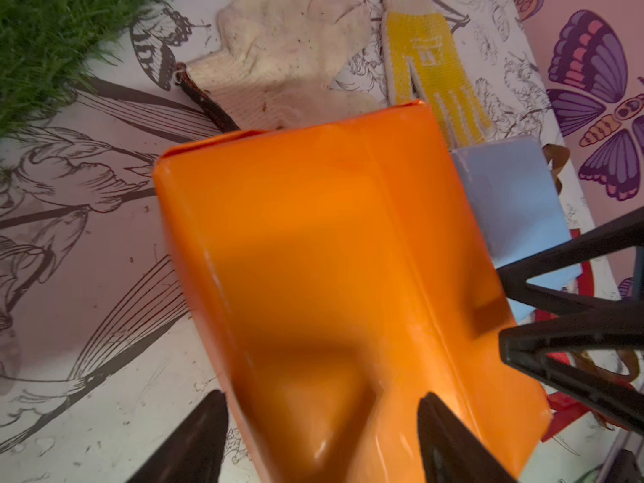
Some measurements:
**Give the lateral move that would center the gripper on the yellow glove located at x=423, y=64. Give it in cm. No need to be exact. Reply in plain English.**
The side offset from the fingertips to the yellow glove located at x=423, y=64 works out to 11 cm right.

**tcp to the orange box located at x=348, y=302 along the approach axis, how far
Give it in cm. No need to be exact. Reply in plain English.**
The remaining forward travel before the fingers are even with the orange box located at x=348, y=302 is 2 cm.

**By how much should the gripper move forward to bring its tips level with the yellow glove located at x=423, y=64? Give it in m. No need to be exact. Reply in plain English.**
For the fingertips to be even with the yellow glove located at x=423, y=64, the arm must advance 0.32 m.

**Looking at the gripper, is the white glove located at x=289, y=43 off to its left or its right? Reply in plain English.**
The side of the gripper that the white glove located at x=289, y=43 is on is the left.

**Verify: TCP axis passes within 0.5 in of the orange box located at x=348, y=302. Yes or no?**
No

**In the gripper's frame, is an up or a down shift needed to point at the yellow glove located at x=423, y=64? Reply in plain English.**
In the tool frame, the vertical direction toward the yellow glove located at x=423, y=64 is up.

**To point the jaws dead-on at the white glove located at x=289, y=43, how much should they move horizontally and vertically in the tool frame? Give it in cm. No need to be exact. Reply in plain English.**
The sideways and vertical offset from the gripper's axis to the white glove located at x=289, y=43 is 3 cm left and 13 cm up.

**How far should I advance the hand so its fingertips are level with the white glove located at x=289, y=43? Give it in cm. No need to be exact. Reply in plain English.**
Along the tool axis, the white glove located at x=289, y=43 sits beyond the tool tip by 23 cm.

